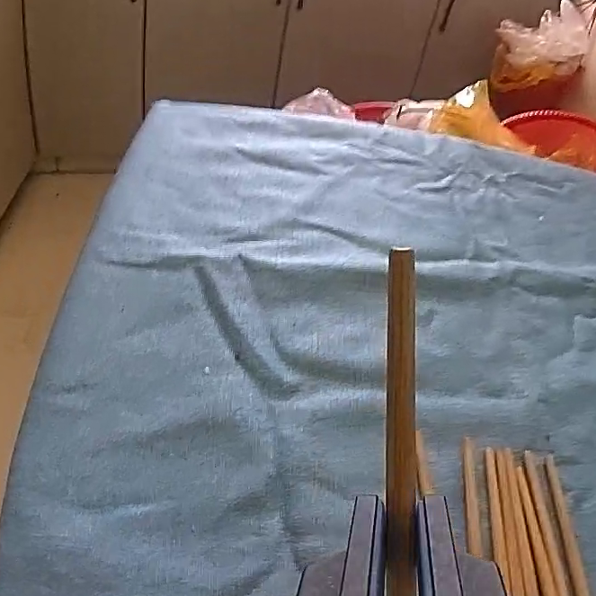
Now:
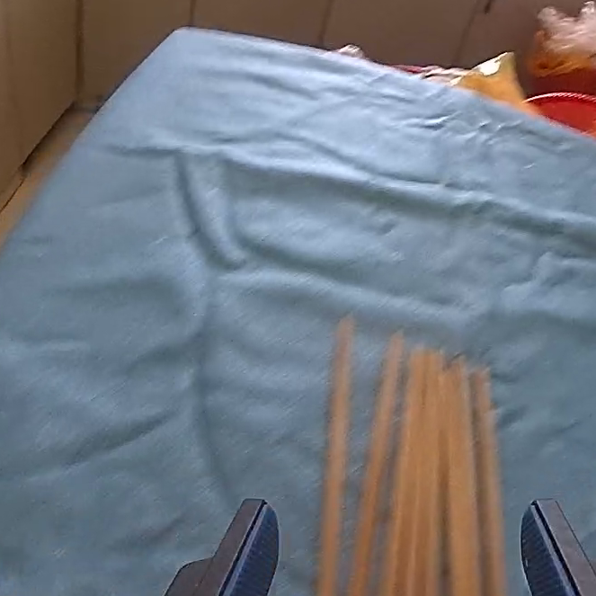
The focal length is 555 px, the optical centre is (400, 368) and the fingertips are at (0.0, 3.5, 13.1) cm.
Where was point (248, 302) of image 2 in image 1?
[317, 431]
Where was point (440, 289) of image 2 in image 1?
[494, 379]
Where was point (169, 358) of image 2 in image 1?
[253, 507]
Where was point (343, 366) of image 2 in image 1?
[424, 483]
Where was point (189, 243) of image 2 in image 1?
[237, 370]
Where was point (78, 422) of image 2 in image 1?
[179, 592]
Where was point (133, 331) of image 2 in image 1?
[207, 482]
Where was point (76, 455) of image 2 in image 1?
out of view
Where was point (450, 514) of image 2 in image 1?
out of view
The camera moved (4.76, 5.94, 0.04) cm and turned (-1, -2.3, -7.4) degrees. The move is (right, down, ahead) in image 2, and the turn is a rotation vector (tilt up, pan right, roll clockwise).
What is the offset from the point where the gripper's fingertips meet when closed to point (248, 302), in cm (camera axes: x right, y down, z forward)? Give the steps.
Match in image 1: (317, 431)
Lens distortion: small
Corrected for the turn = (317, 431) rotated by (1, 2.3, 7.4) degrees = (333, 411)
Parallax in y = 411 - 302 = 109 px
Pixels from centre = 411 - 368 = 43 px
Depth = (focal length * move down - pixels from centre * move ahead) / parallax = (555 * 5.94 - 43 * 0.04) / 109 = (3296.7 - 1.72) / 109 = 3294.98 / 109 = 30.2 cm
Right of the camera: about -8.6 cm
Down from the camera: about -3.8 cm
From the fingertips = (right, down, depth) - fingertips = (-8.6, -3.8, 30.2) - (0.0, 3.5, 13.1) = (-8.6, -7.3, 17.1) cm
Would the fingertips close on that exact spot? no
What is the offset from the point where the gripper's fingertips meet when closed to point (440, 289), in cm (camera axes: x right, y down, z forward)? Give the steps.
Match in image 1: (494, 379)
Lens distortion: small
Corrected for the turn = (494, 379) rotated by (1, 2.3, 7.4) degrees = (515, 383)
Parallax in y = 383 - 289 = 94 px
Pixels from centre = 383 - 368 = 15 px
Depth = (focal length * move down - pixels from centre * move ahead) / parallax = (555 * 5.94 - 15 * 0.04) / 94 = (3296.7 - 0.6) / 94 = 3296.1 / 94 = 35.1 cm
Right of the camera = (x - centre x) * depth / focal length = (440 - 400) * 35.1 / 555 = 2.5 cm
Down from the camera = (y - centre y) * depth / focal length = (289 - 368) * 35.1 / 555 = -5.0 cm
From the fingertips = (right, down, depth) - fingertips = (2.5, -5.0, 35.1) - (0.0, 3.5, 13.1) = (2.5, -8.5, 22.0) cm
Would the fingertips close on that exact spot? no
